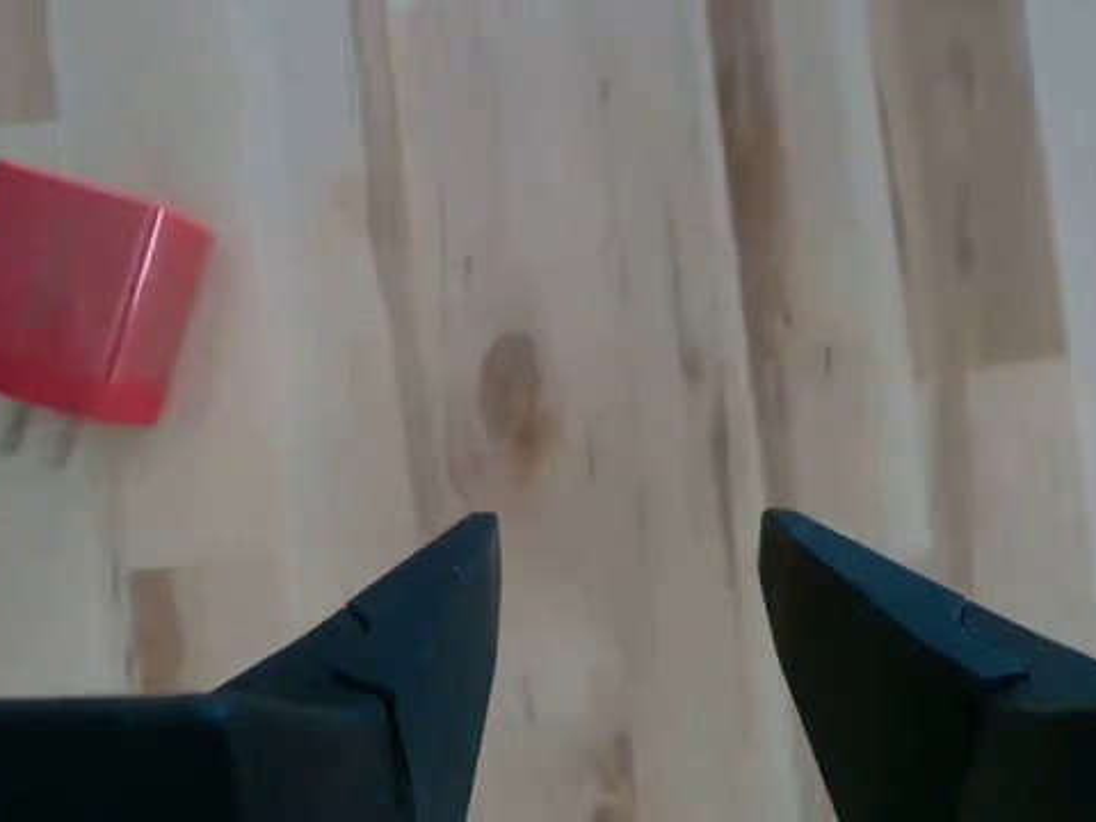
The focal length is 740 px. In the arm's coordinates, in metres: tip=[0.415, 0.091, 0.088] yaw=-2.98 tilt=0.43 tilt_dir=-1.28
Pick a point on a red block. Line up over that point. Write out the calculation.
Red block: at (85, 259)
Spot straight below the gripper: (632, 504)
Error right in the image ≈ -0.133 m
Error up in the image ≈ 0.059 m
Image right, in the arm's axes = (cos(yaw), sin(yaw)) = (cos(-2.98), sin(-2.98)) = (-0.987, -0.161)
Image up, in the arm's axes = (-sin(yaw), cos(yaw)) = (0.161, -0.987)
Move = error right × image right + error up × image up = -0.133 × (-0.987, -0.161) + 0.059 × (0.161, -0.987) = (0.141, -0.037) m
Target = tip + move = (0.415, 0.091) + (0.141, -0.037) = (0.556, 0.054) m
Length of the move = √(0.141² + (-0.037)²) = 0.146 m
Already lined up (within 0.02 m)? 0.146 ≥ 0.02, so no
